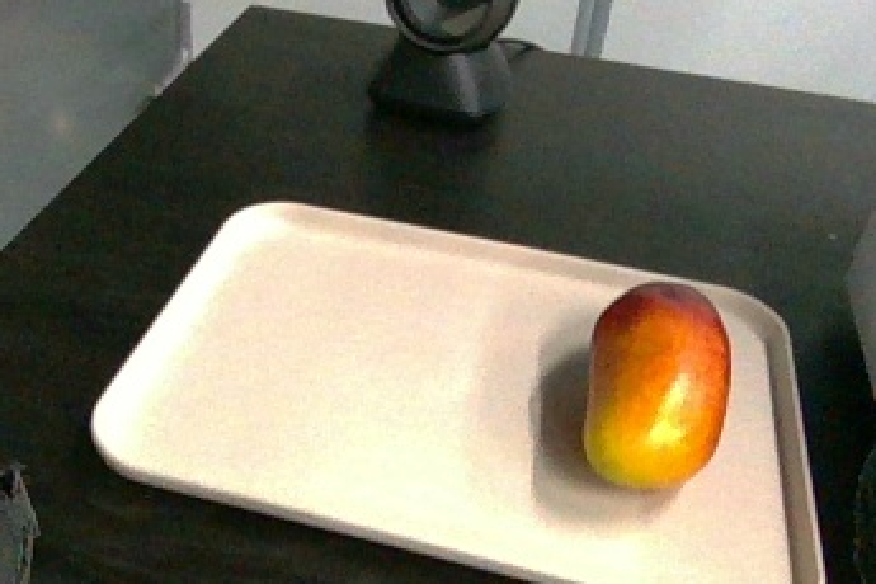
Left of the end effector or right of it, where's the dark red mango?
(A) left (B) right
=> (B) right
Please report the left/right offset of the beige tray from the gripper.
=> left: 6 mm
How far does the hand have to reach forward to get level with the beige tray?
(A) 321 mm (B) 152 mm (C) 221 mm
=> (A) 321 mm
